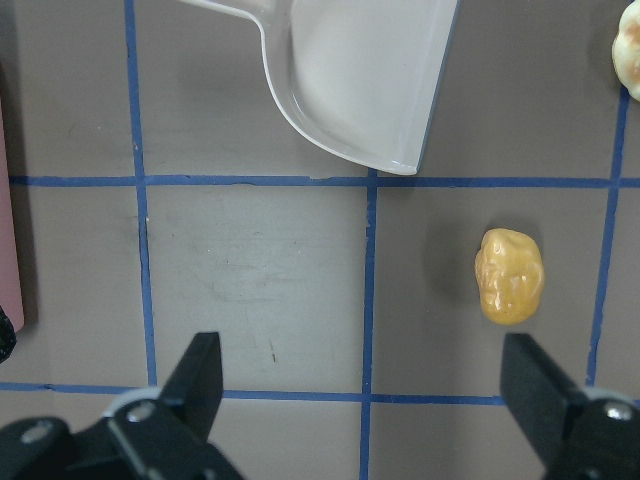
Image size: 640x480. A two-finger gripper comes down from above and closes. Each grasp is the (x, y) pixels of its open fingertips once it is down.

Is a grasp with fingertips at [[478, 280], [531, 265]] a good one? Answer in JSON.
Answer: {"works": false, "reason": "too_narrow"}

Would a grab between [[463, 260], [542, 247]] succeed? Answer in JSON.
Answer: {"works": true}

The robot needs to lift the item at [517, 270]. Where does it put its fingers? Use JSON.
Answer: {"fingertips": [[463, 276], [545, 268]]}

